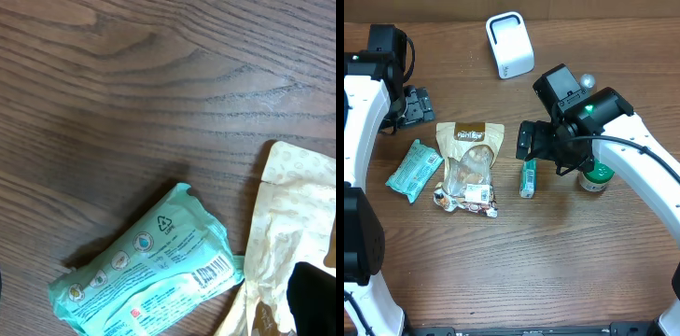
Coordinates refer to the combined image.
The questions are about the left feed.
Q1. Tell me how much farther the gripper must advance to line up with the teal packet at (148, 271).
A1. 0.076 metres.

